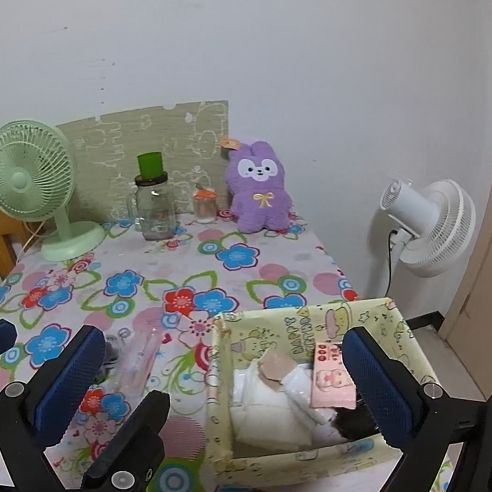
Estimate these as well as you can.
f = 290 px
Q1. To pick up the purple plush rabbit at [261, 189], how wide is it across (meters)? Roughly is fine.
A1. 0.13 m

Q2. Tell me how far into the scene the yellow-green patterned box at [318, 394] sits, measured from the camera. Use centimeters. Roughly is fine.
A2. 22 cm

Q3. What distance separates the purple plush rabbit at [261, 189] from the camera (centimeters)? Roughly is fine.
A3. 61 cm

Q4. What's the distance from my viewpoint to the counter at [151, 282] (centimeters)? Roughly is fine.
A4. 49 cm

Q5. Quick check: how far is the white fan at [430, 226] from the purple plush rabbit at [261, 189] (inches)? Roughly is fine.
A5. 18 in

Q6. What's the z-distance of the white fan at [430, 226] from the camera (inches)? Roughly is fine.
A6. 24 in

